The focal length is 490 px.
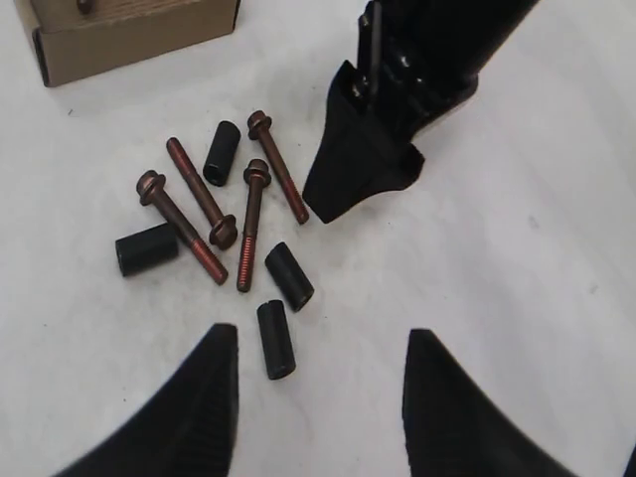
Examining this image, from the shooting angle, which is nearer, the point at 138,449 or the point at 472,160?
the point at 138,449

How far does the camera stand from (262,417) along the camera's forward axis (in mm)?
252

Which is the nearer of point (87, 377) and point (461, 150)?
point (87, 377)

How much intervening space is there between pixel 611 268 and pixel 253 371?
0.277 m

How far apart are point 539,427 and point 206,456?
0.261 metres

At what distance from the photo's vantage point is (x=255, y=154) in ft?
1.058

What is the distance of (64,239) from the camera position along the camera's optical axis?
10.53 inches

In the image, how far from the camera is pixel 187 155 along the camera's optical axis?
0.298 m

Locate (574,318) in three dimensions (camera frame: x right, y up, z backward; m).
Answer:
(0.175, -0.069, -0.339)

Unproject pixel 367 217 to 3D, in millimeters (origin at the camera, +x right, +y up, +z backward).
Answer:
(33, 0, -330)

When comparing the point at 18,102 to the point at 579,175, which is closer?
the point at 18,102

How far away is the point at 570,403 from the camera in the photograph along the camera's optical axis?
0.305 m

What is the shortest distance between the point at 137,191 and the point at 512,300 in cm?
25.0

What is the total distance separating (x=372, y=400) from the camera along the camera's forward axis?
27.2cm

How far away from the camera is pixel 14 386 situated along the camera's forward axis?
0.746 feet

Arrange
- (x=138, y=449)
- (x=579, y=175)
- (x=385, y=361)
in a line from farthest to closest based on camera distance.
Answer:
(x=579, y=175)
(x=385, y=361)
(x=138, y=449)

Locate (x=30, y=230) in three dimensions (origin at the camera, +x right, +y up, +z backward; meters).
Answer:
(-0.154, -0.007, -0.265)

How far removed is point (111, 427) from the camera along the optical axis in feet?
0.760

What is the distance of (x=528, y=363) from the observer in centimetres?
31.3

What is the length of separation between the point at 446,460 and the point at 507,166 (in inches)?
13.25

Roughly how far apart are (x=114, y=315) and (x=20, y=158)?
4.27 inches

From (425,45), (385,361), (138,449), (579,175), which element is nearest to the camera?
(138,449)
